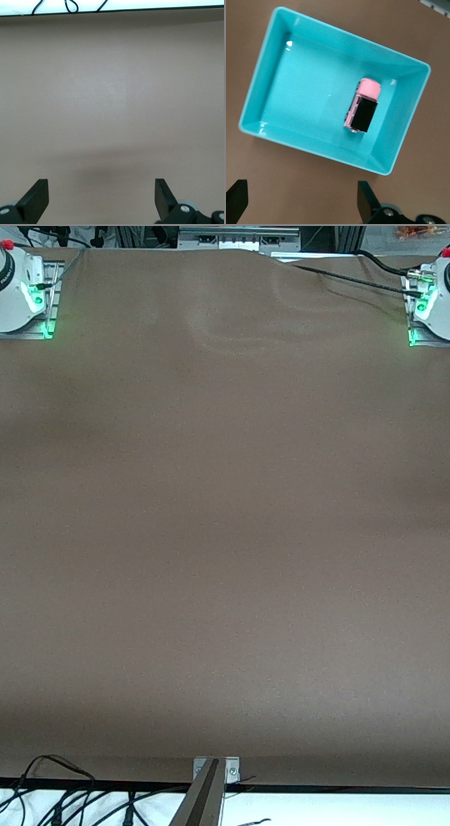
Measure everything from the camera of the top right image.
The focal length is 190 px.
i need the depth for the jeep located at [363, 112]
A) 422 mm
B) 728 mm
A) 422 mm
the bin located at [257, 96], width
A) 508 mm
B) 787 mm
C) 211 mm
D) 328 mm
D) 328 mm
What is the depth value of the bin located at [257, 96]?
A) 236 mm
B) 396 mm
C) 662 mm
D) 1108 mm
B) 396 mm
